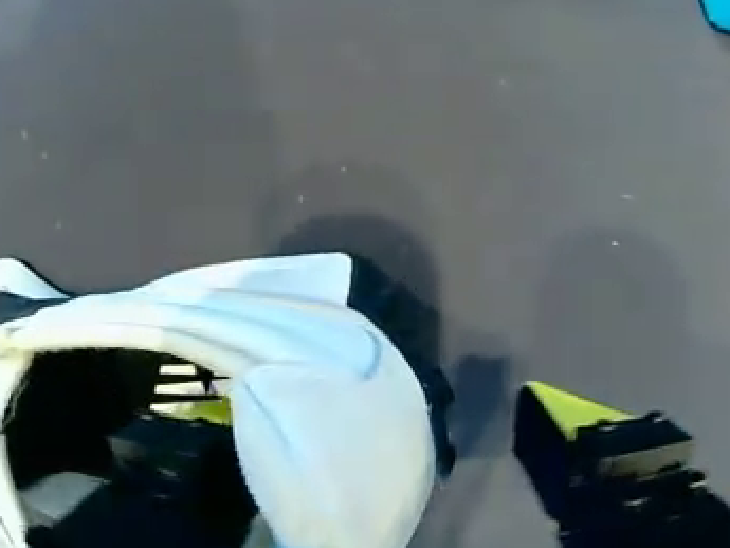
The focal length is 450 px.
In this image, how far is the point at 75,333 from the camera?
0.076m

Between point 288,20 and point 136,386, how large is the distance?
14.9 cm

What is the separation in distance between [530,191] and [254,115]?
113 mm

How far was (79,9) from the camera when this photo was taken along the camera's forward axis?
158mm

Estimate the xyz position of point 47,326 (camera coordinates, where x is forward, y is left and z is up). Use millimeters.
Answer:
(77, 68, -13)

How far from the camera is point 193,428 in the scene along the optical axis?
0.084m

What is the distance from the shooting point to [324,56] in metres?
0.162

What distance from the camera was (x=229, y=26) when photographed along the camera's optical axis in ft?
0.527

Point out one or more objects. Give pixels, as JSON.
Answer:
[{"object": "shoe", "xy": [229, 405]}]

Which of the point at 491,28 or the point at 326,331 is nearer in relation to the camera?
the point at 326,331

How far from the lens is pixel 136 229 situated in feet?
0.537

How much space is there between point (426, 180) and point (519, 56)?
7.0 cm

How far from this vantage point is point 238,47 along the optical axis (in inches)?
6.34

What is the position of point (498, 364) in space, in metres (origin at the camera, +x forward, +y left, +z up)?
(0.169, -0.052, -0.037)

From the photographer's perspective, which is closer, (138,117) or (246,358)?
(246,358)

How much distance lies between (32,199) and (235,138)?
4.17 inches

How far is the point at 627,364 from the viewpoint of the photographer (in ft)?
0.559
